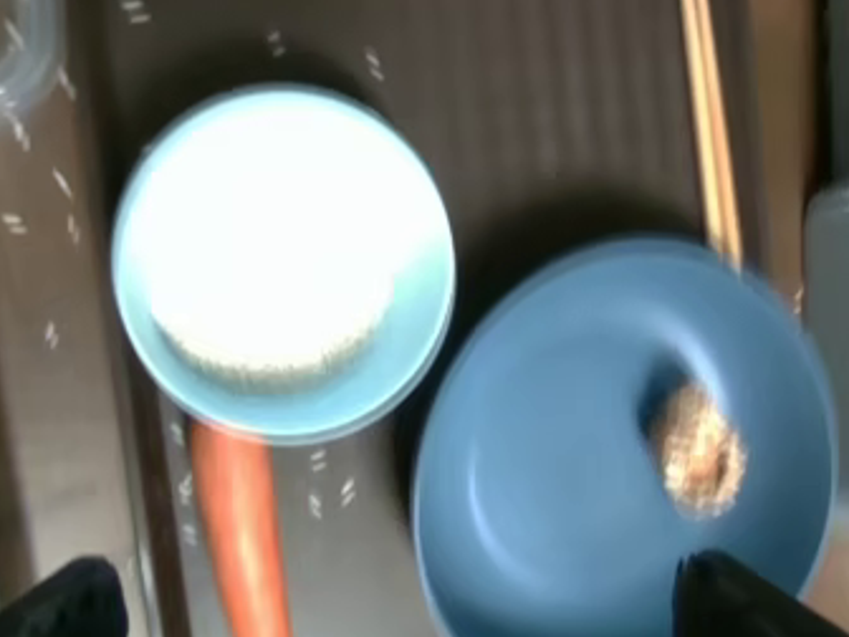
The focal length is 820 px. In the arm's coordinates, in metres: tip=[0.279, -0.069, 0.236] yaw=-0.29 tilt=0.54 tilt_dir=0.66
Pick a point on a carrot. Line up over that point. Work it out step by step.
Carrot: at (228, 456)
Going straight down, the gripper lands at: (206, 386)
Offset right in the image ≈ 0.009 m
Offset up in the image ≈ -0.028 m
Image right, in the arm's axes = (cos(yaw), sin(yaw)) = (cos(-0.29), sin(-0.29)) = (0.958, -0.286)
Image up, in the arm's axes = (-sin(yaw), cos(yaw)) = (0.286, 0.958)
Move = offset right × image right + offset up × image up = 0.009 × (0.958, -0.286) + (-0.028) × (0.286, 0.958) = (0.001, -0.029) m
Goal = tip + move = (0.279, -0.069) + (0.001, -0.029) = (0.280, -0.098) m
Length of the move = √(0.001² + (-0.029)²) = 0.029 m
Already lined up (within 0.02 m)? 0.029 ≥ 0.02, so no
